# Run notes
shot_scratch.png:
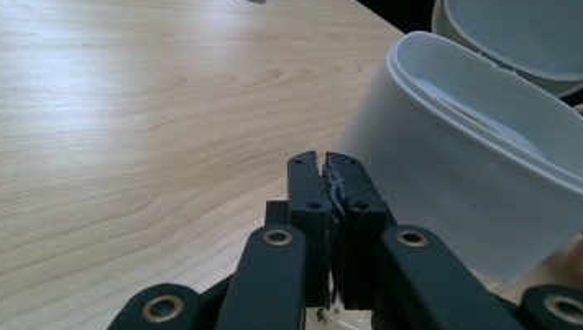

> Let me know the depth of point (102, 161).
17.0 centimetres
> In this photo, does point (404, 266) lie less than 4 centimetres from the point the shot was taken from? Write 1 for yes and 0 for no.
0
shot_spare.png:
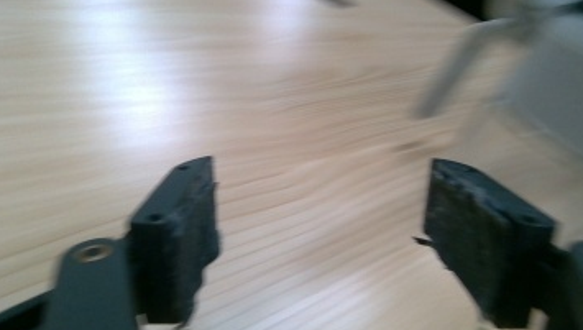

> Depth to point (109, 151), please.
17.6 centimetres
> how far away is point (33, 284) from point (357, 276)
12.7 centimetres
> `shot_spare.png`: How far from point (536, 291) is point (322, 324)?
8.6 centimetres
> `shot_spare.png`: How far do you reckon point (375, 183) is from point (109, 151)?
15.0 centimetres
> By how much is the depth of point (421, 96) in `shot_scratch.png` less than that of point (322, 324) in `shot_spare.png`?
3.0 centimetres
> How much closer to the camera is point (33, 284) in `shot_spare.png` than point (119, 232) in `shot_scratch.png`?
2.7 centimetres
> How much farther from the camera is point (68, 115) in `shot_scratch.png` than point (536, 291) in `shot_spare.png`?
11.1 centimetres
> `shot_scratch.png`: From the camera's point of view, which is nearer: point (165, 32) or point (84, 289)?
point (84, 289)
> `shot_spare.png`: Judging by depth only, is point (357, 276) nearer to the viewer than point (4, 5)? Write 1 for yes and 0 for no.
1
